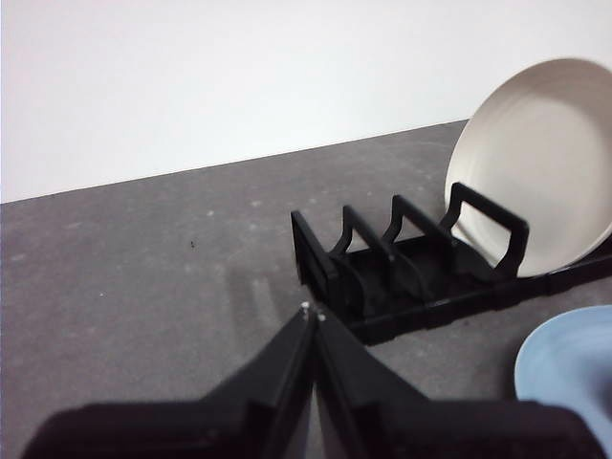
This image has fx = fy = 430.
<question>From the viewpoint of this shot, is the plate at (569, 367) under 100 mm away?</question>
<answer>No</answer>
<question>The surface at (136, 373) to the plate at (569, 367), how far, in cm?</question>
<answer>They're about 32.6 cm apart.</answer>
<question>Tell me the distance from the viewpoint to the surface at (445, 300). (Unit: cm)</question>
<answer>Roughly 36.2 cm.</answer>
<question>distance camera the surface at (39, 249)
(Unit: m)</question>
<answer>About 0.556 m.</answer>
